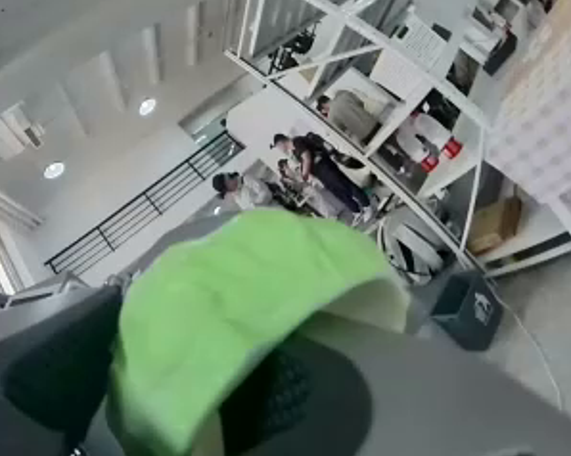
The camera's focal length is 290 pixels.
> What's nearer the camera in this picture, the point at (319,60) or the point at (39,112)?
the point at (319,60)
> how far is it the point at (319,60) to the point at (39,112)
Use feet.
about 15.8 ft
> What depth would a depth sensor at the camera report for the point at (12,263)? Use feet.
about 14.0 ft
> Which one's nearer, the point at (73,173) or the point at (411,27)?
the point at (411,27)
> How far does the camera sit from the point at (83,194)? Use feet.
about 18.2 ft
> What distance is there between the point at (12,263) and the point at (83,194)? Use feet.
about 7.4 ft
> Tell me the distance from the viewpoint to the point at (154,142). Use feet.
about 20.8 ft
